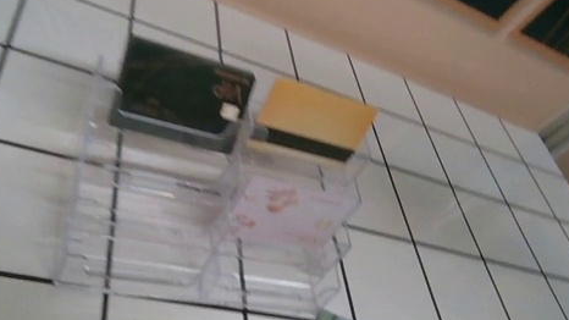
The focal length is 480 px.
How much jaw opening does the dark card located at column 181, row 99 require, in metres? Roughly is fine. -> 0.05 m
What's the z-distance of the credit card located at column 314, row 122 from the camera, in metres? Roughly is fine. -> 0.34 m
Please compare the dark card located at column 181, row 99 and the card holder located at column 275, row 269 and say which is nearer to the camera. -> the dark card
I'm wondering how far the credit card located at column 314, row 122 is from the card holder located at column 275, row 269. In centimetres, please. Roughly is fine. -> 12 cm
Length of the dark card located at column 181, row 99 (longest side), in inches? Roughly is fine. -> 3 in
